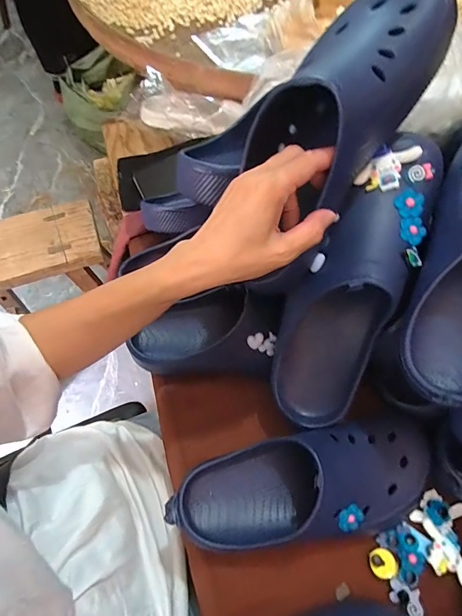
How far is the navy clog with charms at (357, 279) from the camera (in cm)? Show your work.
Endpoints: (425, 136), (288, 418)
Physical span ≈ 30.1 cm
Span in pixels = √((425 - 288)² + (418 - 136)²) = 314 px
Focal length ≈ 380 px
Depth = focal length × physical span / span in pixels = 380 × 30.1 / 314 = 36.4 cm
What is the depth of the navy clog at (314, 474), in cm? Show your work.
Endpoints: (166, 513), (431, 465)
Physical span ≈ 25.5 cm
Span in pixels = √((431 - 166)² + (513 - 465)²) = 269 px
Depth = focal length × physical span / span in pixels = 380 × 25.5 / 269 = 36.0 cm
